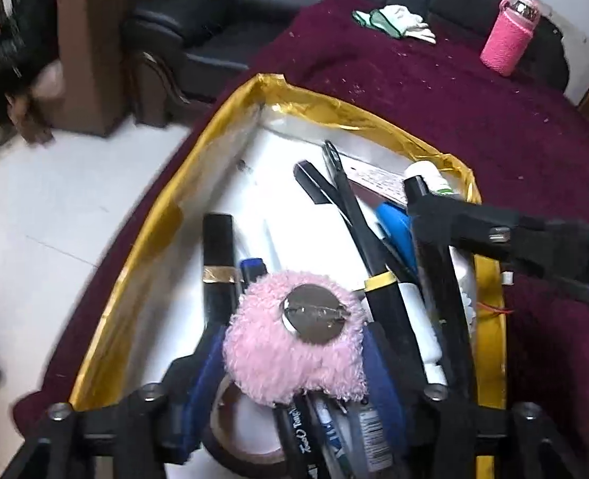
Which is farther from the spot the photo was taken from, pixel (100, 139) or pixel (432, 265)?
Pixel (100, 139).
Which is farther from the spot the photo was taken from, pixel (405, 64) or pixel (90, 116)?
Pixel (90, 116).
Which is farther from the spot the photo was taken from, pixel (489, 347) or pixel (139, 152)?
Pixel (139, 152).
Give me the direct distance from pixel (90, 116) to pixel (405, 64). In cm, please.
About 129.2 centimeters.
